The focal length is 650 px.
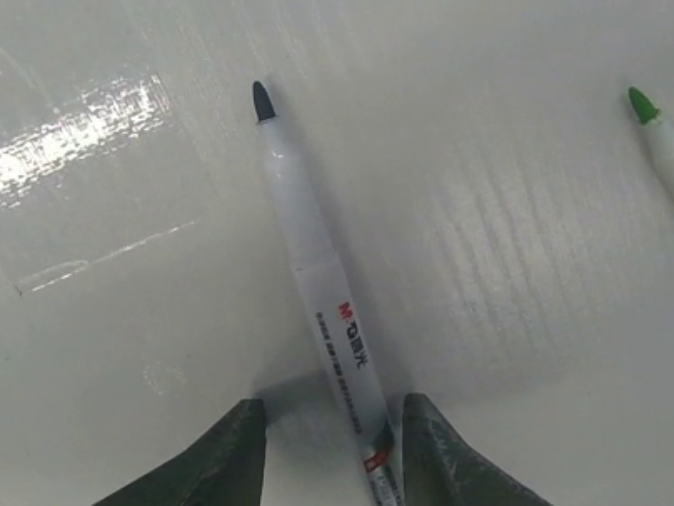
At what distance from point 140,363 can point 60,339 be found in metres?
0.02

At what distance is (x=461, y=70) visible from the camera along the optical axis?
125 mm

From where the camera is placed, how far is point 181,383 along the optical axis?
14.6cm

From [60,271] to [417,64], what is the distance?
8.3 centimetres

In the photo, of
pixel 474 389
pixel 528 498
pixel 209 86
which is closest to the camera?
pixel 528 498

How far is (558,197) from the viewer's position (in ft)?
0.43

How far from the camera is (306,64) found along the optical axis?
0.12 meters

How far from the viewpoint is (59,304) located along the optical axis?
13.9cm

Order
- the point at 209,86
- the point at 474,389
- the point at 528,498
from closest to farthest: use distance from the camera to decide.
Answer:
the point at 528,498
the point at 209,86
the point at 474,389

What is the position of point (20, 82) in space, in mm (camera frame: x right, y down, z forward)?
(-58, -31, 125)

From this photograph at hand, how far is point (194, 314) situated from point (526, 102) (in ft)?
0.27

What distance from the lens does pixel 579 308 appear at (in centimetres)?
14.1

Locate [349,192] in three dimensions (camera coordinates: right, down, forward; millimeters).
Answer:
(3, -12, 132)

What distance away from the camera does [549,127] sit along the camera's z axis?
0.13m

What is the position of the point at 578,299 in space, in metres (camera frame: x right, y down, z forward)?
(0.053, 0.010, 0.140)

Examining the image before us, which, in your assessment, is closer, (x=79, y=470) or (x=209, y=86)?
(x=209, y=86)

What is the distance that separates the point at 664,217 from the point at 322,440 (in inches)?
3.58

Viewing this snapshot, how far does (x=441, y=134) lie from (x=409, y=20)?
0.02m

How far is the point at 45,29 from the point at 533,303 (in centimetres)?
11.0

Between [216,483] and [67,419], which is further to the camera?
[67,419]

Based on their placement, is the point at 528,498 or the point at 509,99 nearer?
the point at 528,498

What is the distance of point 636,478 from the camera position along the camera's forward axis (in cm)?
15.7

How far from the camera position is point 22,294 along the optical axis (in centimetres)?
13.8
